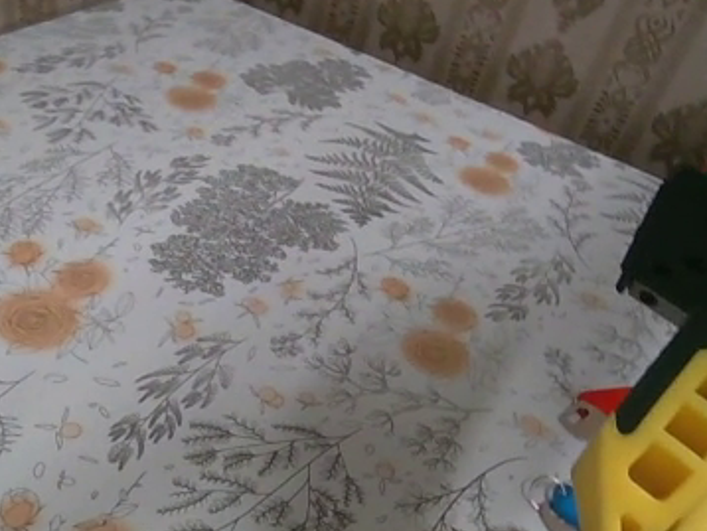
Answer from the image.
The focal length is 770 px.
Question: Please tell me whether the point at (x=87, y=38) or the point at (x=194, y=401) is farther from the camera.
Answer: the point at (x=87, y=38)

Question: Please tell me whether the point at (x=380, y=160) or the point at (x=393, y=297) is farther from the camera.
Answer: the point at (x=380, y=160)

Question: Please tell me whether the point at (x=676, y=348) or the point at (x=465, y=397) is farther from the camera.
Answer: the point at (x=465, y=397)

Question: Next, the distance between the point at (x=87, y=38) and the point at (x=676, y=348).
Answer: 60.7 cm

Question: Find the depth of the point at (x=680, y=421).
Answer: 18.2 cm

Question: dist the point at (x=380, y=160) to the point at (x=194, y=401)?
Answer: 29.6 cm

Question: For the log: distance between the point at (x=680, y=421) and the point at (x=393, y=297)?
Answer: 29.8 cm

